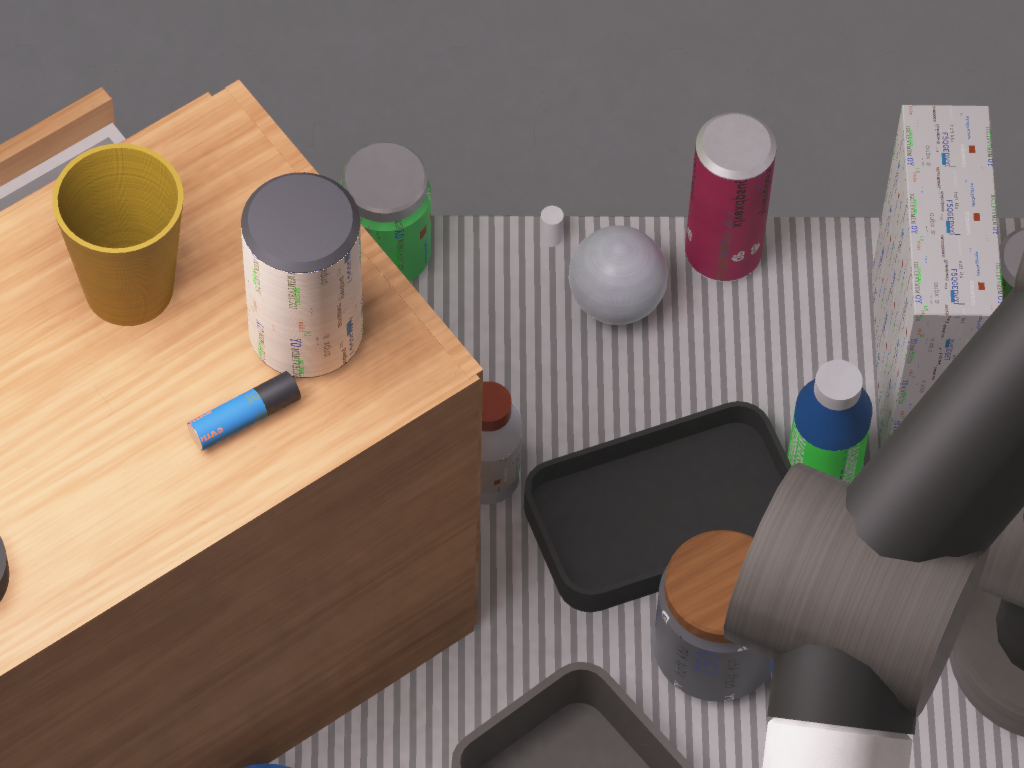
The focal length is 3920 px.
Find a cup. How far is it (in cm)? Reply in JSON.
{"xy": [121, 229], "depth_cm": 227.4}
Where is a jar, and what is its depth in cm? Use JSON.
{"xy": [701, 620], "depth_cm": 243.2}
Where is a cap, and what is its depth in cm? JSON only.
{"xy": [551, 226], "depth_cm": 266.0}
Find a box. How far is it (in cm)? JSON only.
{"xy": [933, 252], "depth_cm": 244.6}
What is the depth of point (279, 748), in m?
2.475
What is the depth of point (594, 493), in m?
2.582
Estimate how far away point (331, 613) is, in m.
2.371
